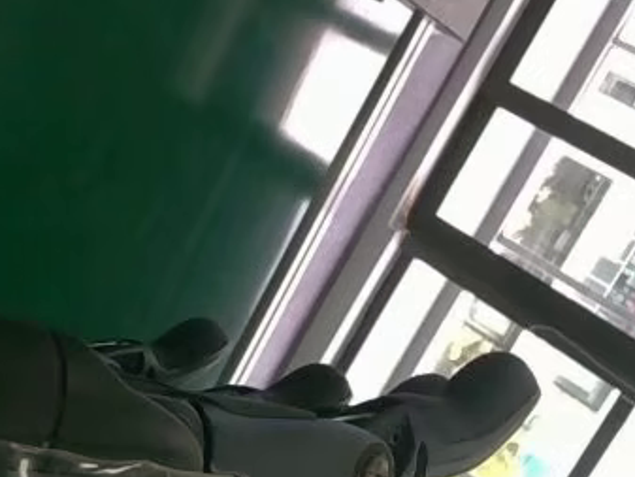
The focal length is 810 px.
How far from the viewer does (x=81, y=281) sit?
552 mm

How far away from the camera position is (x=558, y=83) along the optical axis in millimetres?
2335

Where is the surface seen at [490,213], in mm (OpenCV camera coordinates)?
(510, -76, 2392)

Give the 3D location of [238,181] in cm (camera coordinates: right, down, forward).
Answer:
(-6.3, -4.6, 64.6)

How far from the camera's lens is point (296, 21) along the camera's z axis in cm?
58.6

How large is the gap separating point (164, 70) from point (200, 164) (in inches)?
4.13

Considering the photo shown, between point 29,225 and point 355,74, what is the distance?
333 millimetres

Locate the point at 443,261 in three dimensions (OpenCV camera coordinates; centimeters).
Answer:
(37.0, 6.2, 239.1)

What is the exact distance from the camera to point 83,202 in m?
0.509

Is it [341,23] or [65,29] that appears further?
[341,23]

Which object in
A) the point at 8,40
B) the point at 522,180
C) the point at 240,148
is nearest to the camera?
the point at 8,40

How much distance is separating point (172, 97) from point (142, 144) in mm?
36

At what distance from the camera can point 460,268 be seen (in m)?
2.378

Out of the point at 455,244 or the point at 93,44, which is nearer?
the point at 93,44

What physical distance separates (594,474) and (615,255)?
60.3 cm

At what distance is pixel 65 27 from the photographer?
16.49 inches

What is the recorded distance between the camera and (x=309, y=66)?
25.09 inches

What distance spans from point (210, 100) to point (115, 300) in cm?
16.3

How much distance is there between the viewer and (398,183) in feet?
6.881

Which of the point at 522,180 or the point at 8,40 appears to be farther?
the point at 522,180

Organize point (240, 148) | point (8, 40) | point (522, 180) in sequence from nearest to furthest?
point (8, 40), point (240, 148), point (522, 180)

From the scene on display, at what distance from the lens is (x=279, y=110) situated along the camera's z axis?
0.634 metres

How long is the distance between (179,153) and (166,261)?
10.0cm
